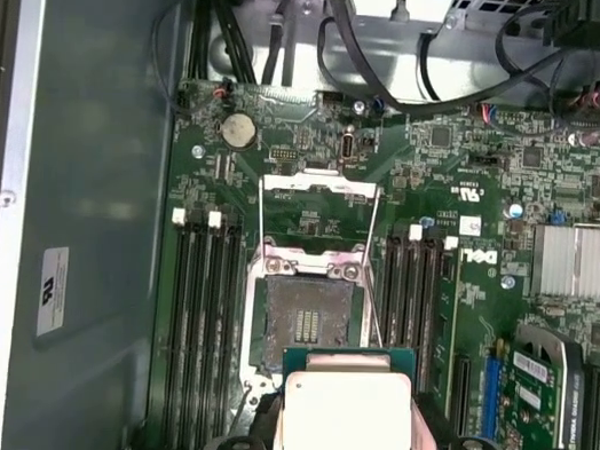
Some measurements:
farther from lens, the spot at [533, 56] or the cpu at [344, 424]: The spot at [533, 56]
shallower of the spot at [467, 124] and the spot at [108, 391]: The spot at [108, 391]
camera-to-spot at [163, 401] distance: 272 millimetres
proximity winner the spot at [290, 384] vs the spot at [262, 9]: The spot at [290, 384]
